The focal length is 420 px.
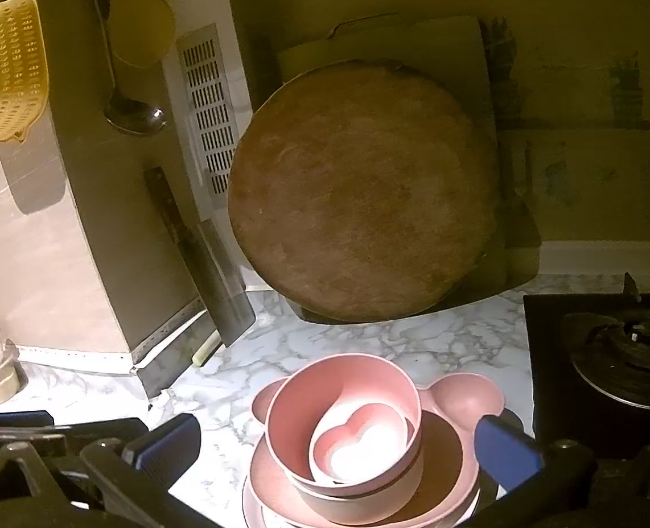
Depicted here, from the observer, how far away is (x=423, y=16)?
57.2 centimetres

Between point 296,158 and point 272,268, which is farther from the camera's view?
point 272,268

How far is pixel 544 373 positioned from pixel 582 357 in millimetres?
53

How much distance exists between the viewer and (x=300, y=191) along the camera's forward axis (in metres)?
0.565

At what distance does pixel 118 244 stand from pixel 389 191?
0.370 meters

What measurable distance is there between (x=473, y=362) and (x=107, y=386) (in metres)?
0.521

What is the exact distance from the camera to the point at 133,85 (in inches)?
21.69

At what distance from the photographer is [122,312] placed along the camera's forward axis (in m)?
0.528

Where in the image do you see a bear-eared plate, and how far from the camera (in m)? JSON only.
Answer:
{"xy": [463, 396], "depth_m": 0.365}

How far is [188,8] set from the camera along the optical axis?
22.19 inches

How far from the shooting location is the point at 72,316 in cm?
55.3

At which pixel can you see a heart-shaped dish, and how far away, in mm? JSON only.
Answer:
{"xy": [357, 444], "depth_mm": 307}

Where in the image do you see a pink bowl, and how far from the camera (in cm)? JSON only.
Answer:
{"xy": [292, 416], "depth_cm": 30.9}

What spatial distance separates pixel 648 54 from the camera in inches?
18.24

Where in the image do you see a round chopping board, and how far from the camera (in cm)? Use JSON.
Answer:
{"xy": [360, 194], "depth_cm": 56.0}

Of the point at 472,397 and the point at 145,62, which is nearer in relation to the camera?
the point at 472,397

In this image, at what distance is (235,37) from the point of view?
1.841 feet

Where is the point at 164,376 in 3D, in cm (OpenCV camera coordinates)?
(-23.4, 15.8, 56.8)

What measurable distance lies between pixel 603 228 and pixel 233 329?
641 mm

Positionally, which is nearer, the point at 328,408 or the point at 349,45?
the point at 328,408

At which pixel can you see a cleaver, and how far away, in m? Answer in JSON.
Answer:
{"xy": [218, 279], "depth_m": 0.672}

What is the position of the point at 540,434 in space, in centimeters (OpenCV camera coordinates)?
(20.6, 15.8, 34.2)
